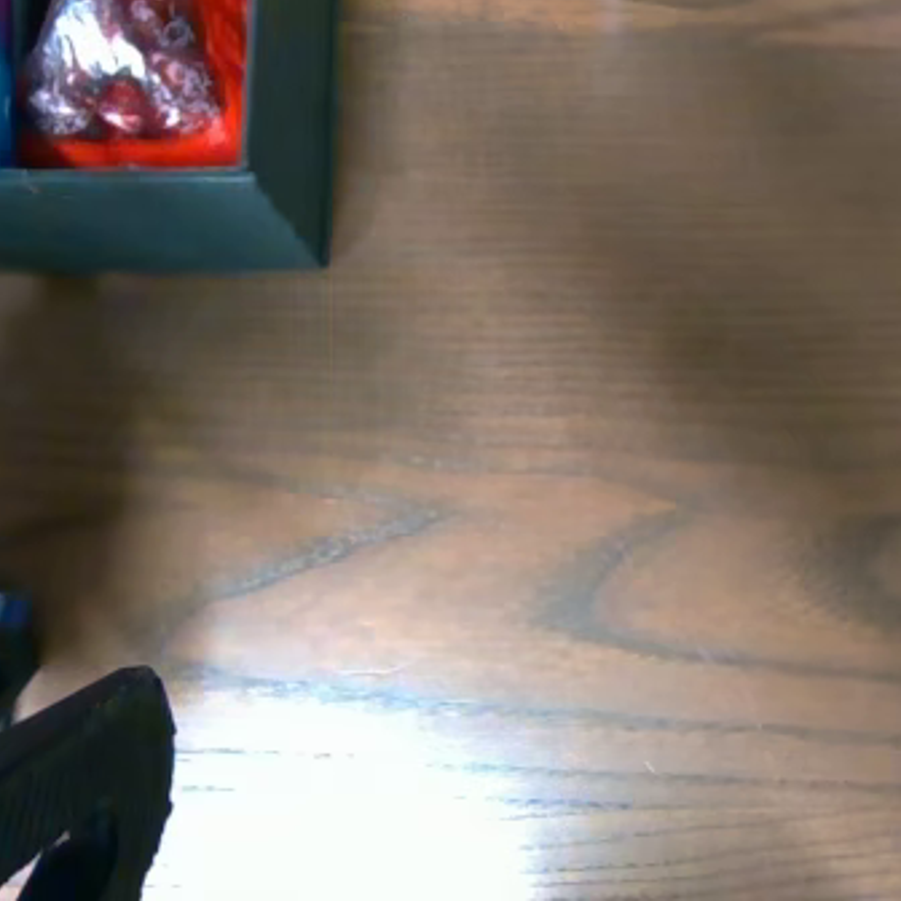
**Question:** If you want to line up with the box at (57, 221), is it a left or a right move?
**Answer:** left

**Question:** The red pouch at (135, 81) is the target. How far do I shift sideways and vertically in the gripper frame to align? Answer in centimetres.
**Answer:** 14 centimetres to the left, then 5 centimetres up

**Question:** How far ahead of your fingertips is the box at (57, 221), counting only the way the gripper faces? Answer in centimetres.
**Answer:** 19 centimetres

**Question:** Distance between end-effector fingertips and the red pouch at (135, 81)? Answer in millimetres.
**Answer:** 269 millimetres

